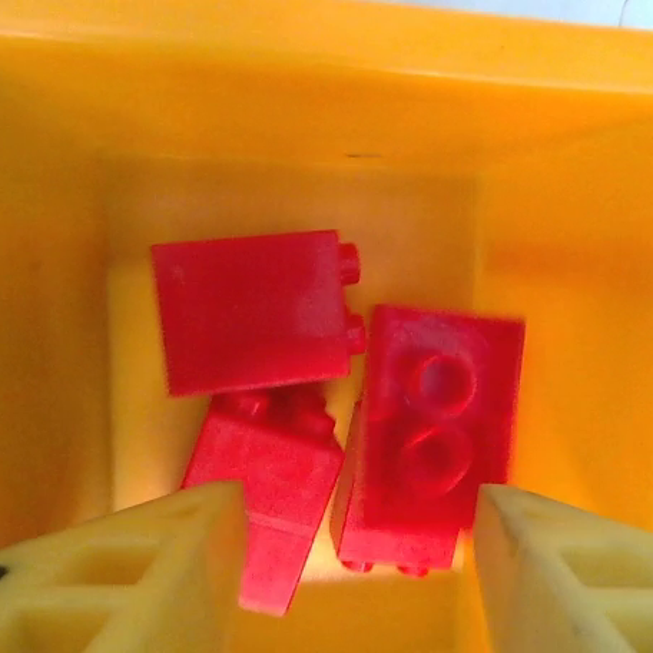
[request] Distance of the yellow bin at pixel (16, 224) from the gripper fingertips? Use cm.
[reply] 7.3 cm
